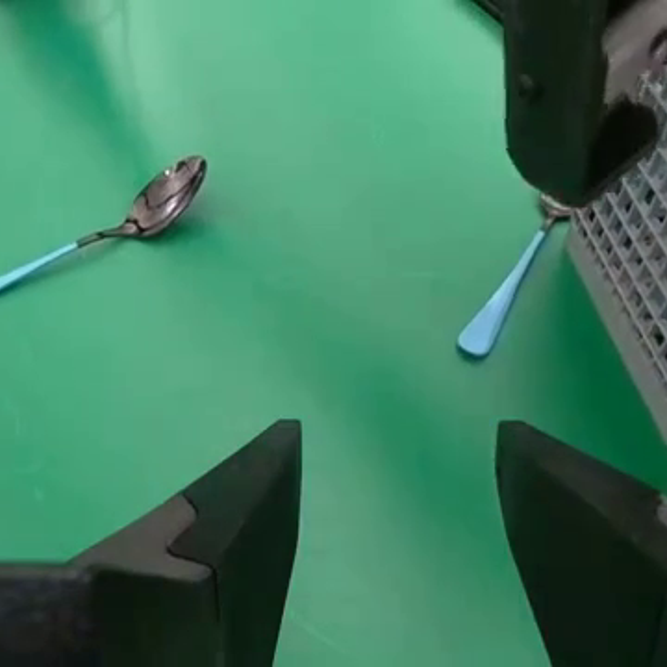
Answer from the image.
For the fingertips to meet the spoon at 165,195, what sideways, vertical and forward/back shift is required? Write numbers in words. one hundred nineteen millimetres left, nine millimetres up, two hundred seventy-two millimetres forward
